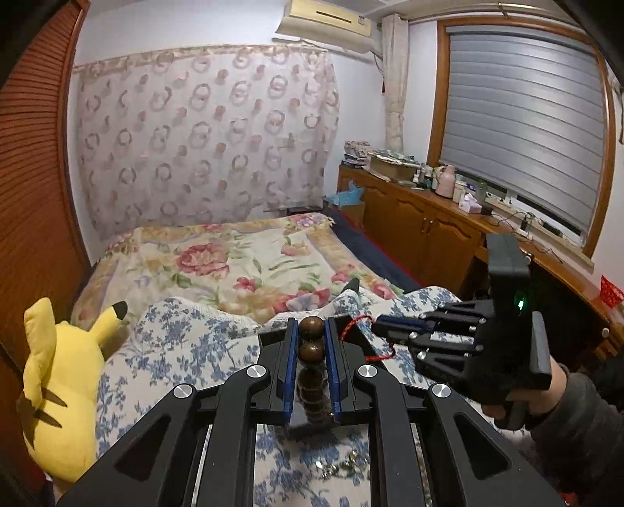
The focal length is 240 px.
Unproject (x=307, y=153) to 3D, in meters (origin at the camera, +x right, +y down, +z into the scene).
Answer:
(-0.043, -1.001, 1.978)

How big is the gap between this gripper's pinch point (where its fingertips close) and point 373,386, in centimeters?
6.3

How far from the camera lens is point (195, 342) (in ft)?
1.86

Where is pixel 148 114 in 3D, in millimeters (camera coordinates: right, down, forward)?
(-1254, -1159, 1238)

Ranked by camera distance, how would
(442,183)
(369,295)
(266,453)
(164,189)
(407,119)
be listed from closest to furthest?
(266,453) → (369,295) → (442,183) → (164,189) → (407,119)

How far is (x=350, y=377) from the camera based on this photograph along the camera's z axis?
8.0cm

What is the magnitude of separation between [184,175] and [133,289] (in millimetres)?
1266

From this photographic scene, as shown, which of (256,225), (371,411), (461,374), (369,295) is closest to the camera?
(371,411)

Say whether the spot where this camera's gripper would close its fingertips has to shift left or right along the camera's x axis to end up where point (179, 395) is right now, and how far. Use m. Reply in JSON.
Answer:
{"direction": "left", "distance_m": 0.043}

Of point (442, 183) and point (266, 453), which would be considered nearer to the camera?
point (266, 453)

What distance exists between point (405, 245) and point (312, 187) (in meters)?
1.03

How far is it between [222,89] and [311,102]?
0.77m

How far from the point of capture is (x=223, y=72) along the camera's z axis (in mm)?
1330

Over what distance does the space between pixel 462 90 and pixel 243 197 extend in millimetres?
2101

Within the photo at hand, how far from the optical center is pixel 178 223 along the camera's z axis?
181.4 centimetres

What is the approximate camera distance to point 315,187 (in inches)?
85.99

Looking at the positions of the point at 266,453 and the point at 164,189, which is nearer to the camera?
the point at 266,453

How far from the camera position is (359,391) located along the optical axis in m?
0.07

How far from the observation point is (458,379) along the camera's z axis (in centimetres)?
13.2

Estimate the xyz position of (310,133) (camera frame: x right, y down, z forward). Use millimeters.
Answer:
(-11, -1160, 1888)

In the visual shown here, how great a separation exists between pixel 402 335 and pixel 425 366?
48mm

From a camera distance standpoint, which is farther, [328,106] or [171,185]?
[328,106]

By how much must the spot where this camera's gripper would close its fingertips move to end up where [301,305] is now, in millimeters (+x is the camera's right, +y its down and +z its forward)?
(-34, 99, 659)

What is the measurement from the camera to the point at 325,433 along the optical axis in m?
0.23

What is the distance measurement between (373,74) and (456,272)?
201.1cm

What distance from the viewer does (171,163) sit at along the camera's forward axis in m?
1.55

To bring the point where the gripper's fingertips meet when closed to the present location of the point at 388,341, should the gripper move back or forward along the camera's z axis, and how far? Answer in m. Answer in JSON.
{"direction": "forward", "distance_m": 0.082}
